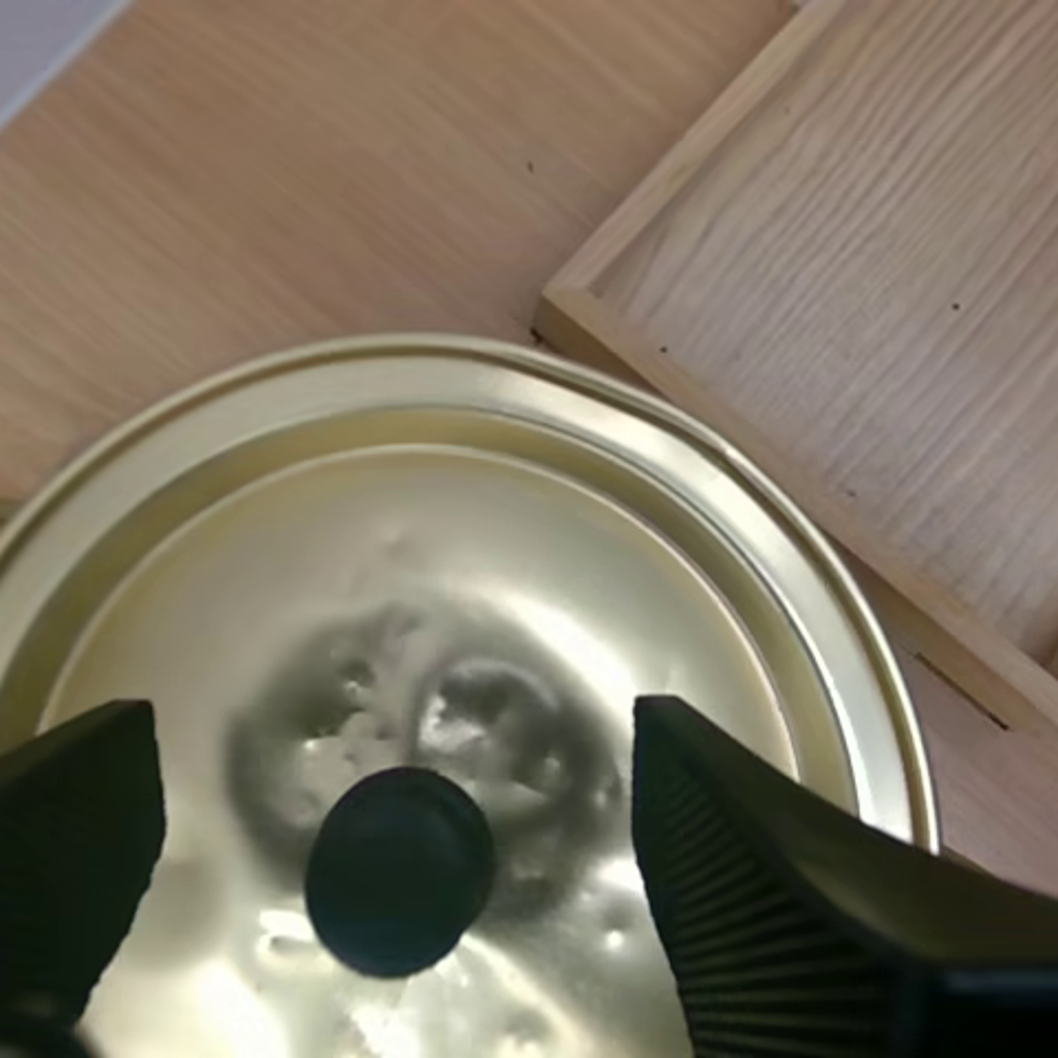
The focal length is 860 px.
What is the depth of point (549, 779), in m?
0.139
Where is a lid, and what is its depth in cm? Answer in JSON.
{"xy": [494, 574], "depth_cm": 14.6}
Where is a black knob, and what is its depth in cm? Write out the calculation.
Location: (402, 871)
Endpoints: (326, 814), (467, 928)
Apparent span = √((467 - 326)² + (928 - 814)²) = 181 px
Real span ≈ 2.4 cm
Distance = focal length · real span / apparent span = 860 · 2.4 / 181 = 11.4 cm
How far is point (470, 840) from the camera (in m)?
0.122
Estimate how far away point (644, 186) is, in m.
0.208
